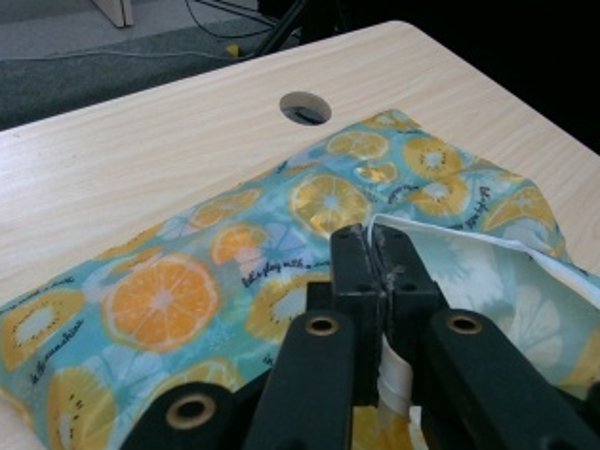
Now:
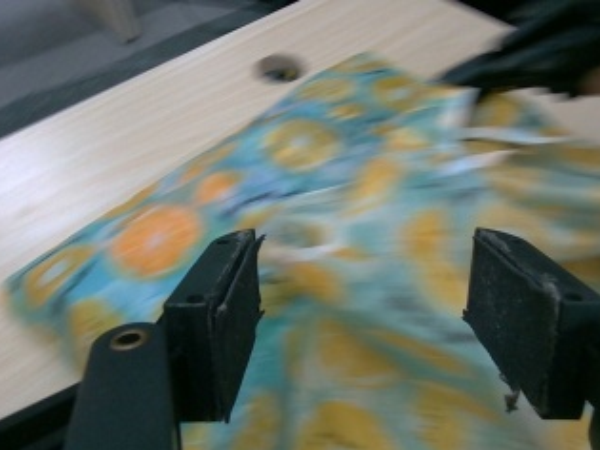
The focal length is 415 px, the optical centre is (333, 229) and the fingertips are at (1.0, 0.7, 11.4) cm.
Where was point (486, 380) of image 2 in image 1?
out of view
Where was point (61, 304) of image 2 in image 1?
[45, 367]
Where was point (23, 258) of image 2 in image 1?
out of view
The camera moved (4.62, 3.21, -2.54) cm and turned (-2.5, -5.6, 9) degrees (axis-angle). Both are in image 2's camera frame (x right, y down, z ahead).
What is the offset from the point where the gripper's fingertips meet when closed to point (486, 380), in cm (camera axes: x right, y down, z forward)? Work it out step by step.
In image 1: out of view, so can't triangulate
Depth by eye ≈ 19.6 cm
Right of the camera = (x − centre x) × depth ÷ focal length = (486 − 333) × 19.6 ÷ 415 = 7.2 cm
Down from the camera = (y − centre y) × depth ÷ focal length = (380 − 229) × 19.6 ÷ 415 = 7.1 cm
Offset = (right, down, depth) − fingertips = (7.2, 7.1, 19.6) − (1.0, 0.7, 11.4) = (6.2, 6.4, 8.2) cm
Between the fingers? no
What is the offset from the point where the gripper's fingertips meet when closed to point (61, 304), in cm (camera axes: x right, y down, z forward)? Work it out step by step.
In image 1: (45, 367)
Lens distortion: small
Corrected for the turn = (45, 367) rotated by (2.5, 5.6, -9) degrees = (126, 377)
Disparity in y = 377 − 304 = 73 px
Pixels from centre = 377 − 229 = 148 px
Depth = (focal length × move down − pixels from centre × move ahead) ÷ disparity = (415 × 3.21 − 148 × (-2.54)) ÷ 73 = (1332.15 − (-375.92)) ÷ 73 = 1708.07 ÷ 73 = 23.4 cm
Right of the camera ≈ -15.5 cm
Down from the camera ≈ 4.3 cm
Offset = (right, down, depth) − fingertips = (-15.5, 4.3, 23.4) − (1.0, 0.7, 11.4) = (-16.5, 3.6, 12.0) cm
Between the fingers? no
